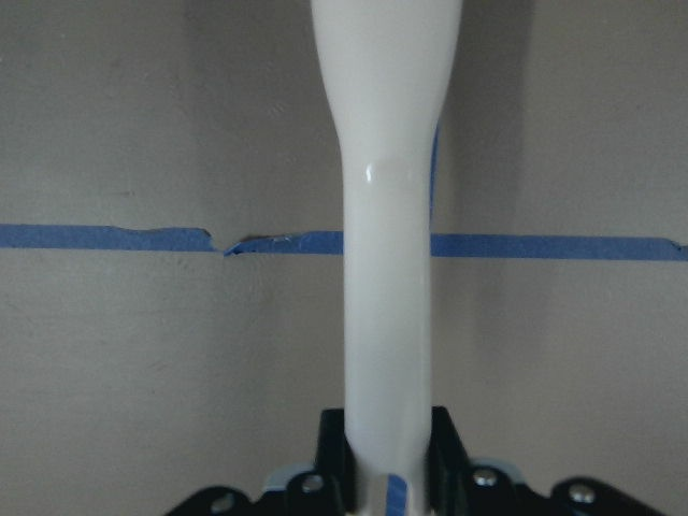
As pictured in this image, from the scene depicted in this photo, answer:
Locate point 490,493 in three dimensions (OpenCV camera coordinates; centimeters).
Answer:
(3.1, 5.1, 10.8)

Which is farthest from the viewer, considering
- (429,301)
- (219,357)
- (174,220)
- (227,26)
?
(219,357)

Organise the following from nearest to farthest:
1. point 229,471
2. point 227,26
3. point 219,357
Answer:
point 227,26 → point 219,357 → point 229,471

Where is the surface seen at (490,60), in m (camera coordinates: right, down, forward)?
(0.051, -0.071, 0.176)

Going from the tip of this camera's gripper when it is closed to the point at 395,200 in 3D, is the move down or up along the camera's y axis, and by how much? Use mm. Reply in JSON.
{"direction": "up", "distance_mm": 74}

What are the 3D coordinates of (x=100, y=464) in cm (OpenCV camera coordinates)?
(-11.7, 9.8, 23.7)

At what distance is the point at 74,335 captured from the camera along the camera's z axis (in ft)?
0.701

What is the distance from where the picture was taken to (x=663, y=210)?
196 millimetres

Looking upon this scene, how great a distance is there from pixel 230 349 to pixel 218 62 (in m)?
0.116

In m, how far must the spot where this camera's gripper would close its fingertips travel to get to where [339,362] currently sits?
0.062

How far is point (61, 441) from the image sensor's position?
0.763 feet

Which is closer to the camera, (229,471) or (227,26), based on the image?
(227,26)

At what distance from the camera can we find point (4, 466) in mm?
237

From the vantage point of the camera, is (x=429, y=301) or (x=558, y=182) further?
(x=558, y=182)

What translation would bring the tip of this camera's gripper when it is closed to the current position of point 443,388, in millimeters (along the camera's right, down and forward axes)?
(32, 0, 62)

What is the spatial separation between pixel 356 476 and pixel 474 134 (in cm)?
12.5

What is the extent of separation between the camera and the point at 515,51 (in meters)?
0.175

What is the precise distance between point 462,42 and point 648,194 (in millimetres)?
94

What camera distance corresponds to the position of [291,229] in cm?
19.8

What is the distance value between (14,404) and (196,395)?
0.083m

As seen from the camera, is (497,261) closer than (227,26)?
No

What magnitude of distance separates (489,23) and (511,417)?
16.6cm

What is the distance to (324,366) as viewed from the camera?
21.9 centimetres

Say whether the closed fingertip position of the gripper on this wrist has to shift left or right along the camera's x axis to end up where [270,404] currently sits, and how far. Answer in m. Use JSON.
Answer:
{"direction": "left", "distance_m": 0.046}

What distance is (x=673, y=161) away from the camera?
0.189 m

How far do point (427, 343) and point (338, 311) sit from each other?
0.076m

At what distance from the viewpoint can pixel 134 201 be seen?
19.4 centimetres
